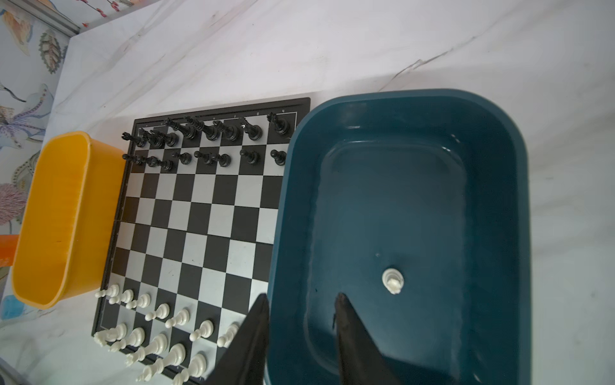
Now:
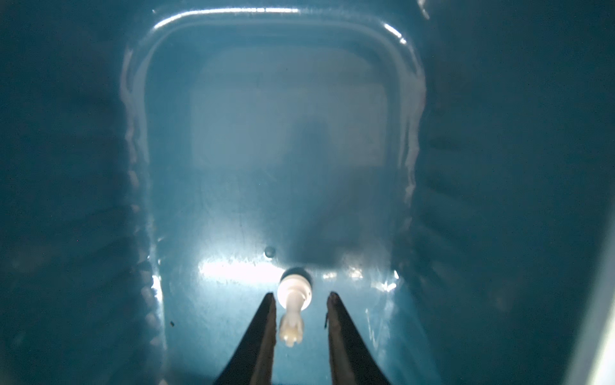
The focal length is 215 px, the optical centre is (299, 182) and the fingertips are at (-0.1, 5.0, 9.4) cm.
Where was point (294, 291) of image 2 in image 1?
[393, 274]
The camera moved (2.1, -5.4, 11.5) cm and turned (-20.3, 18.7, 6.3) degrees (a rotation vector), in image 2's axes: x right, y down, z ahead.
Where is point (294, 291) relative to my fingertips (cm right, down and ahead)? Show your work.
Match in image 1: (393, 274)
Lens distortion: small
Corrected for the turn = (393, 274) rotated by (20.3, -18.7, -6.3) degrees = (317, 183)
Shift in y = 183 − 291 = -108 px
Pixels from centre = 183 − 182 = 1 px
Depth = (focal length × move down − pixels from centre × move ahead) ÷ shift = (215 × (-5.4) − 1 × 11.5) ÷ (-108) = (-1161 − 11.5) ÷ (-108) = -1172.5 ÷ (-108) = 10.9 cm
Right of the camera ≈ -0.3 cm
Down from the camera ≈ 5.2 cm
Offset = (right, down, depth) − fingertips = (-0.3, 5.2, 10.9) − (-0.1, 5.0, 9.4) = (-0.2, 0.2, 1.5) cm
Between the fingers? maybe
